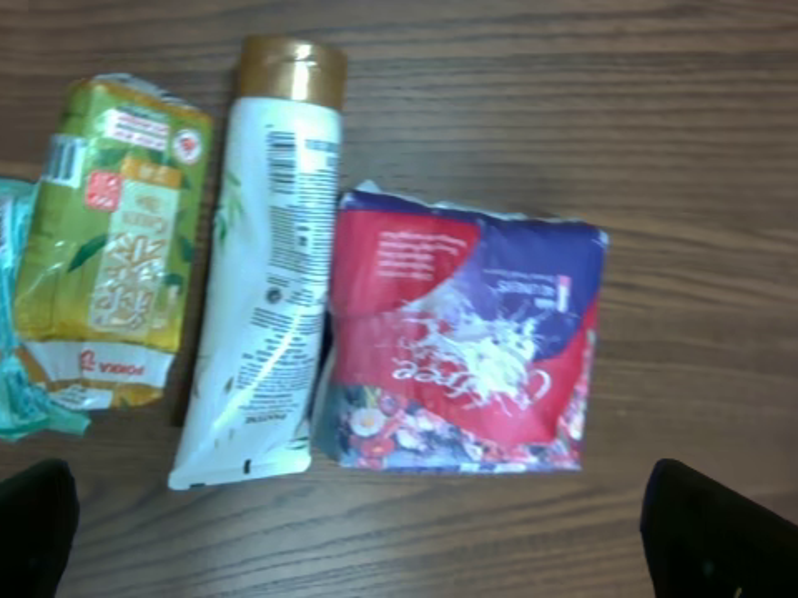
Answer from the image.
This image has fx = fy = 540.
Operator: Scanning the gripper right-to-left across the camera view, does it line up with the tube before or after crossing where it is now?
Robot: After.
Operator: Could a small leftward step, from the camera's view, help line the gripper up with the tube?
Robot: Yes.
